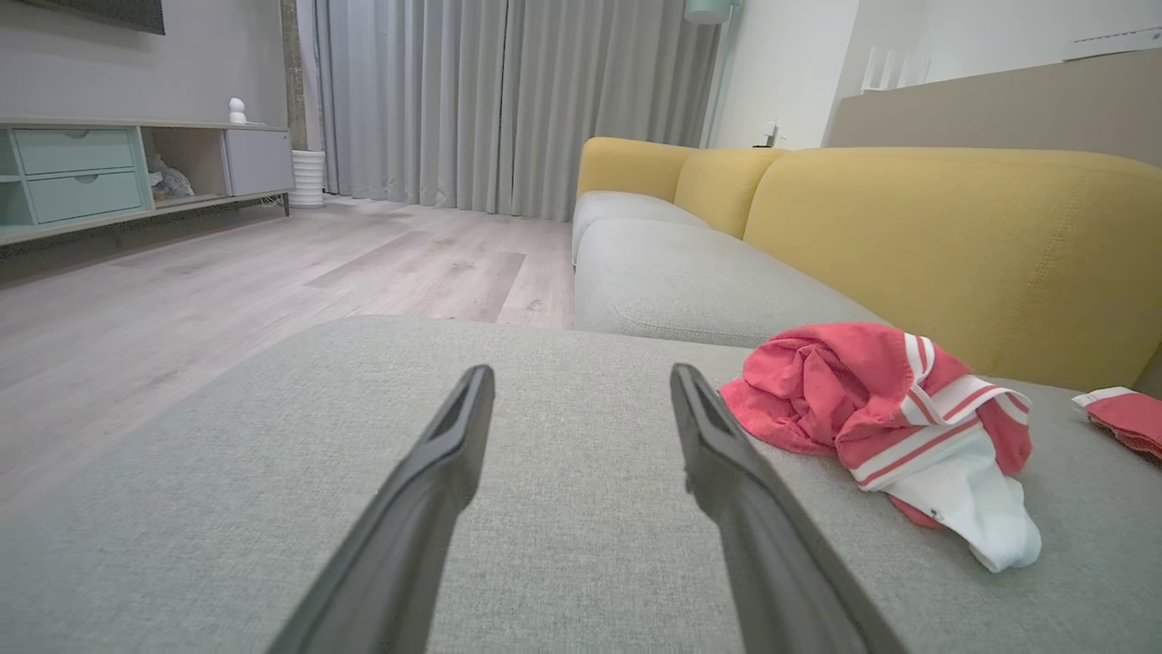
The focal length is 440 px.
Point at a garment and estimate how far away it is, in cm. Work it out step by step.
Location: (853, 391)
Edge pixels: (868, 490), (946, 353)
Apparent size = √((946 − 868)² + (490 − 353)²) = 158 px
Actual size ≈ 9.8 cm
Distance from the camera = focal length × actual size / apparent size = 440 × 9.8 / 158 = 27.3 cm
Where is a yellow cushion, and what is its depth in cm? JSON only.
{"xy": [990, 243], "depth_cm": 68.3}
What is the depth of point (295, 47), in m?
2.649
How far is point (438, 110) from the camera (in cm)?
339.0
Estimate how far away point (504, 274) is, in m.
2.021
